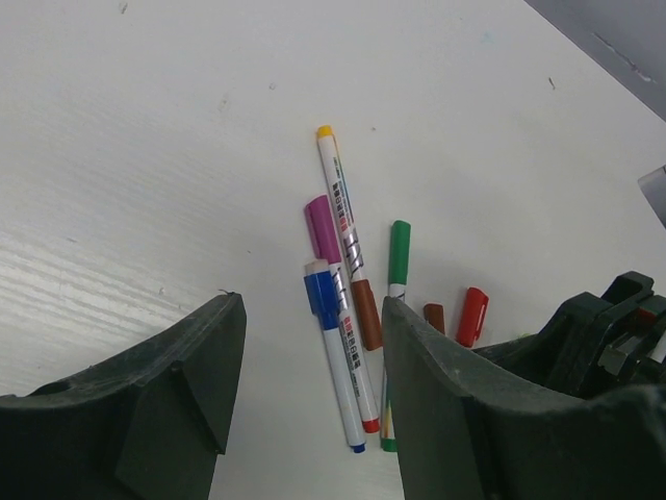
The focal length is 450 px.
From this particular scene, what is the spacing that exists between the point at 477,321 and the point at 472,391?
251 millimetres

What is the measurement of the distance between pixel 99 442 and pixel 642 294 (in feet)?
0.667

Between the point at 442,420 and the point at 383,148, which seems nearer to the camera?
the point at 442,420

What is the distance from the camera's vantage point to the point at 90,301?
8.21 inches

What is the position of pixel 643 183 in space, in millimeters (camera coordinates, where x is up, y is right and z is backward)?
(24, 111, -162)

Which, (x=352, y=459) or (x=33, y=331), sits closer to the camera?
(x=33, y=331)

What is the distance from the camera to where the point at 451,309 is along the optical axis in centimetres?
31.3

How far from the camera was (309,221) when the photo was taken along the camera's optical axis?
270 mm

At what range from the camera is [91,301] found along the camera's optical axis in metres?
0.209

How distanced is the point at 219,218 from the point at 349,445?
0.147 m

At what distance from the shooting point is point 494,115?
1.243 ft

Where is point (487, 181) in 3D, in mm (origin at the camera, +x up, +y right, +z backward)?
(54, 121, -357)

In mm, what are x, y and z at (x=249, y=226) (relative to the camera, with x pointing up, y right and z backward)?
(13, -48, -254)

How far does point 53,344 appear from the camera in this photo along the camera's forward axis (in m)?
0.198

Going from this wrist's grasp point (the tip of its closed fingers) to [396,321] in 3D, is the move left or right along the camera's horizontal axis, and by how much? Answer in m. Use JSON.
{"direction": "right", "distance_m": 0.024}

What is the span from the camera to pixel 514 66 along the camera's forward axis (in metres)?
0.407

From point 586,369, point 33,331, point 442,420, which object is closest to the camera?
point 442,420

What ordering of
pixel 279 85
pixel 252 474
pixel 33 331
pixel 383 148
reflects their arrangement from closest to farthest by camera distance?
pixel 33 331
pixel 252 474
pixel 279 85
pixel 383 148

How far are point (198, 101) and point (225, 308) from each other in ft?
0.565

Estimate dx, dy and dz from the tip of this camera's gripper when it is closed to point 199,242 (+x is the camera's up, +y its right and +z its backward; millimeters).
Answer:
(22, -64, -90)

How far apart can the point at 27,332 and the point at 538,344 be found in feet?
0.708

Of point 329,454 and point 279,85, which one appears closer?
point 329,454

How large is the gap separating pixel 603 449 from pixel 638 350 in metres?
0.158

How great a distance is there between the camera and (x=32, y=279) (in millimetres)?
199

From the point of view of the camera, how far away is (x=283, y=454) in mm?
237

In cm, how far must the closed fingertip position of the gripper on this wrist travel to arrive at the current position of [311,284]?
11.0

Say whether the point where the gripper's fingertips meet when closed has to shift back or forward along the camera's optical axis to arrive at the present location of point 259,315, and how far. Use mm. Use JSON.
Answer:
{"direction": "forward", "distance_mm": 98}
